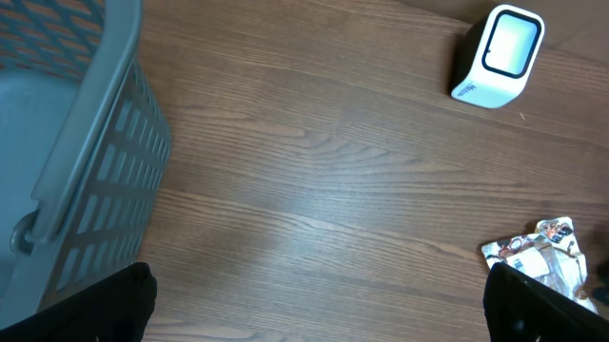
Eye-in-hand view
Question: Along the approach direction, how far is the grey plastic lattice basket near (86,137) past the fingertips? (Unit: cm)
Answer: 8.1

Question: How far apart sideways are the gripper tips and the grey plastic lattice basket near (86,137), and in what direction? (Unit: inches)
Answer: left by 4.5

